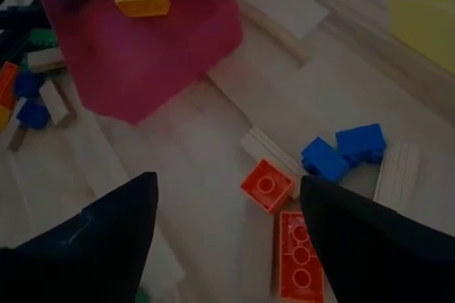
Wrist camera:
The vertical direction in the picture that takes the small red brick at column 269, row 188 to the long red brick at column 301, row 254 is down.
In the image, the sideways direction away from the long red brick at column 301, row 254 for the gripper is left.
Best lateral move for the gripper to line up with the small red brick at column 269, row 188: right.
